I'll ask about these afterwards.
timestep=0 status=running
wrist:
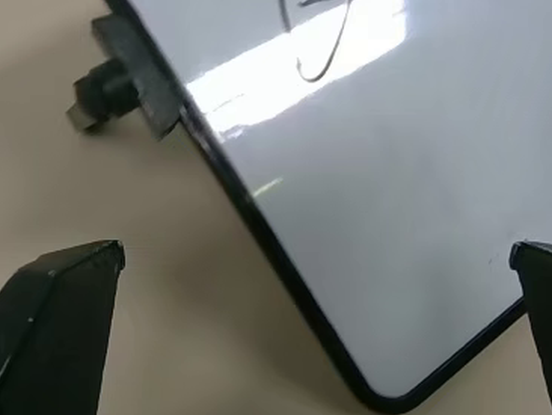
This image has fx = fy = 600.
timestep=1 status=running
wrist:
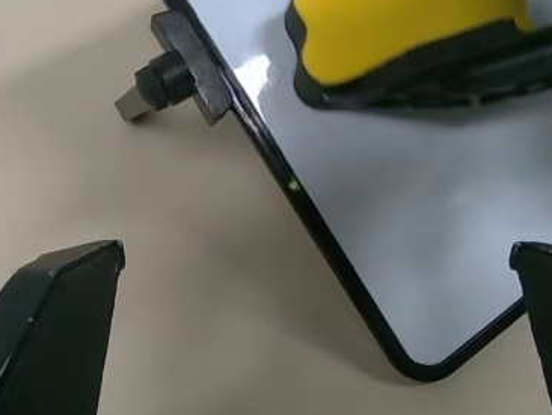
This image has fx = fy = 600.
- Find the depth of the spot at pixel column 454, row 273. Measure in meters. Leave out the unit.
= 0.159
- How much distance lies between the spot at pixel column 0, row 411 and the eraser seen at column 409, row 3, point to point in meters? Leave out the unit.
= 0.134
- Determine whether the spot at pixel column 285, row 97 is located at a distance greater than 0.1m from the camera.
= Yes.
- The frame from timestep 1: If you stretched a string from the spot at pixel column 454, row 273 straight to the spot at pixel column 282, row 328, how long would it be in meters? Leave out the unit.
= 0.052
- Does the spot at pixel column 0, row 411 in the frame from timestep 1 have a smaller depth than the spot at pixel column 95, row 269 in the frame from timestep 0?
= Yes.
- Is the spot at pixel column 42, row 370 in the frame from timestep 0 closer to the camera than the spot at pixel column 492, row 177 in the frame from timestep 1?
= Yes.
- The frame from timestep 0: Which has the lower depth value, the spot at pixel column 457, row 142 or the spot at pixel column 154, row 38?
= spot at pixel column 154, row 38
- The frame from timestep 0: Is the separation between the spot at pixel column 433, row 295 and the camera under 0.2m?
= Yes.
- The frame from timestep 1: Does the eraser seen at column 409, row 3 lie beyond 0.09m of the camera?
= Yes.
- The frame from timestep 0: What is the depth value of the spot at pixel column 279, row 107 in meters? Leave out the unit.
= 0.145
